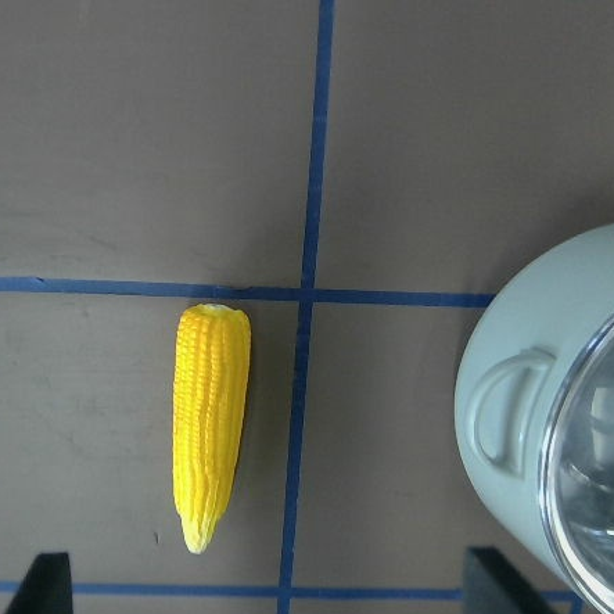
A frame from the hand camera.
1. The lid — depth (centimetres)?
43.8
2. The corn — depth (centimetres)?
42.0
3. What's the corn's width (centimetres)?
4.6
